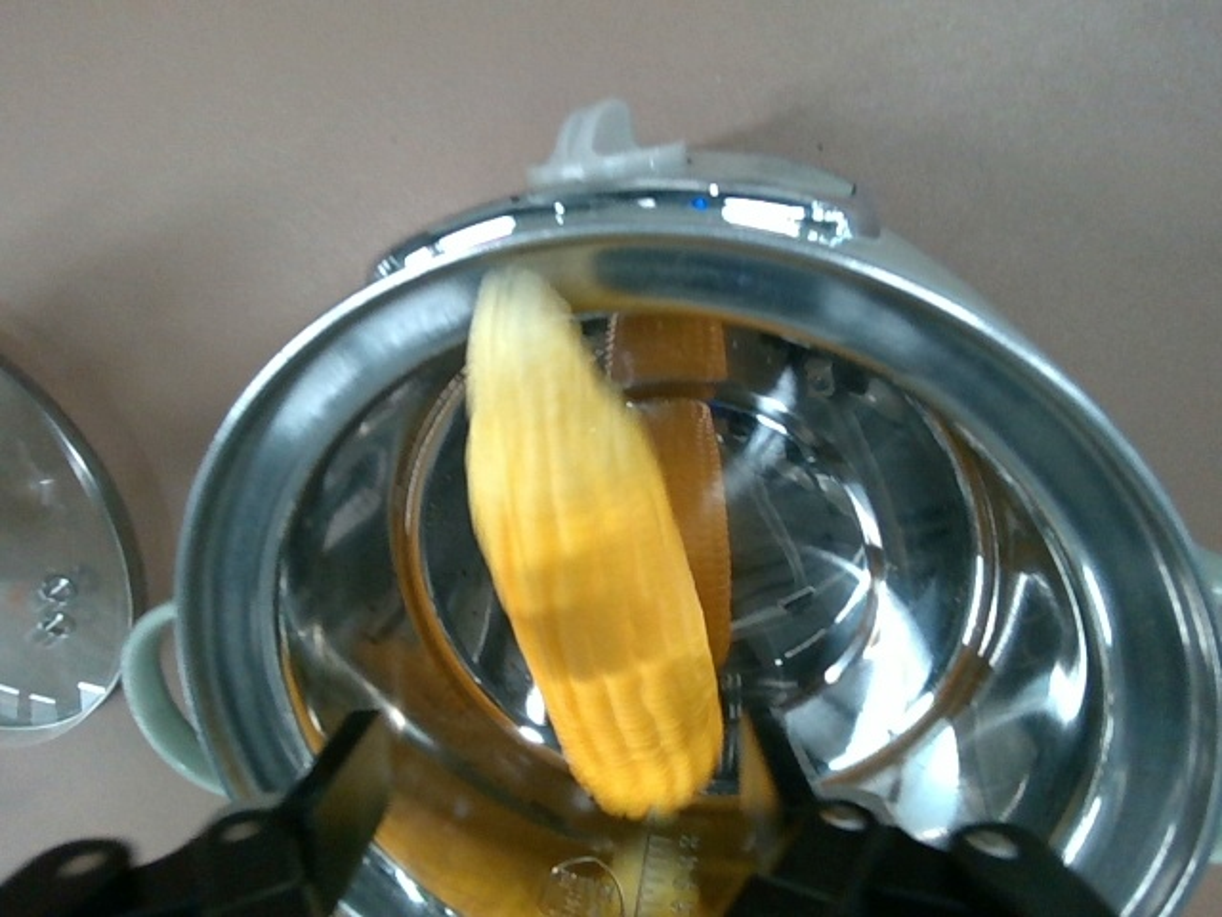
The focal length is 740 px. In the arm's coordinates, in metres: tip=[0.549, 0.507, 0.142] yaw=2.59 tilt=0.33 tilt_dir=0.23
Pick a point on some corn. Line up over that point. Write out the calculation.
Corn: pixel (579, 535)
Spot straight below the gripper: (572, 717)
Error right in the picture: about 0.003 m
Error up in the picture: about 0.047 m
Picture right, in the arm's axes = (cos(yaw), sin(yaw)) = (cos(2.59), sin(2.59)) = (-0.852, 0.524)
Picture up, in the arm's axes = (-sin(yaw), cos(yaw)) = (-0.524, -0.852)
Move = error right * picture right + error up * picture up = 0.003 * (-0.852, 0.524) + 0.047 * (-0.524, -0.852) = (-0.027, -0.038) m
Goal = tip + move = (0.549, 0.507) + (-0.027, -0.038) = (0.522, 0.469) m
Distance to move = sqrt((-0.027)^2 + (-0.038)^2) = 0.047 m
Lined up already (within 0.02 m)? 0.047 >= 0.02, so no
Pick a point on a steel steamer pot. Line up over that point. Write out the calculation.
Steel steamer pot: pixel (978, 625)
Spot straight below the gripper: (572, 717)
Error right in the picture: about 0.098 m
Error up in the picture: about -0.002 m
Picture right, in the arm's axes = (cos(yaw), sin(yaw)) = (cos(2.59), sin(2.59)) = (-0.852, 0.524)
Picture up, in the arm's axes = (-sin(yaw), cos(yaw)) = (-0.524, -0.852)
Move = error right * picture right + error up * picture up = 0.098 * (-0.852, 0.524) + (-0.002) * (-0.524, -0.852) = (-0.082, 0.053) m
Goal = tip + move = (0.549, 0.507) + (-0.082, 0.053) = (0.467, 0.560) m
Distance to move = sqrt((-0.082)^2 + 0.053^2) = 0.098 m
Lined up already (within 0.02 m)? 0.098 >= 0.02, so no
